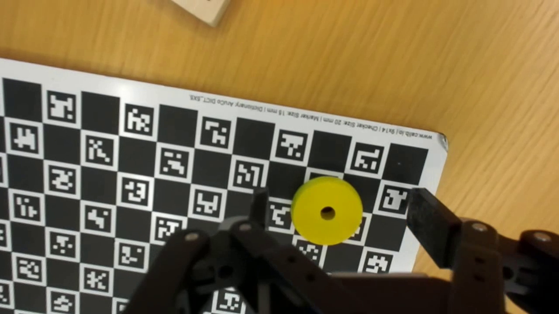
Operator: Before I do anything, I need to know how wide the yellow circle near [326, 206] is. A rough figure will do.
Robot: ~4 cm
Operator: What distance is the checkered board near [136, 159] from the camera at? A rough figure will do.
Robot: ~17 cm
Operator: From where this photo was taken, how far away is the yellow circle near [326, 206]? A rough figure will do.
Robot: ~17 cm
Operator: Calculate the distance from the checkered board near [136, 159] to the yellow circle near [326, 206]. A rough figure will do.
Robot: ~10 cm
